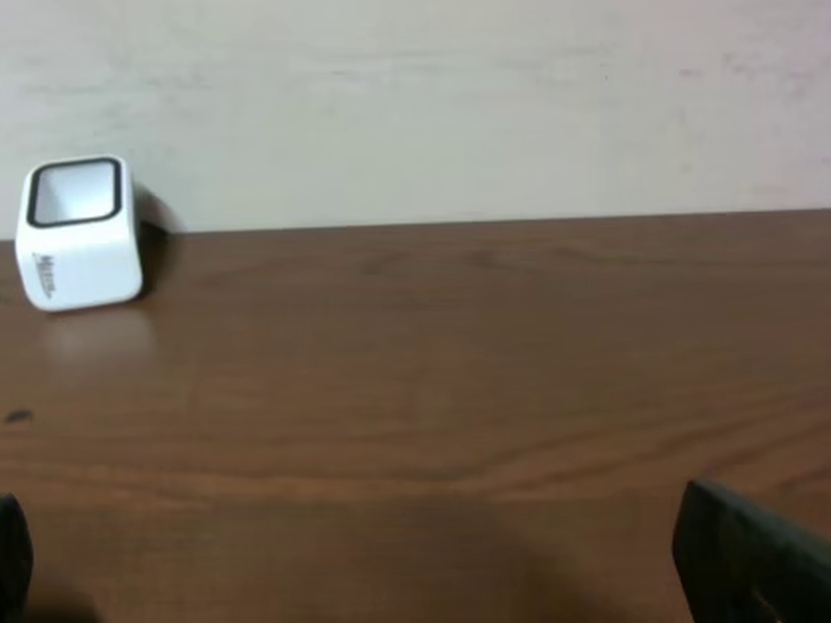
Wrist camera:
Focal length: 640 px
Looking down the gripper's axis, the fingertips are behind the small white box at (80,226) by thirty-eight centimetres.
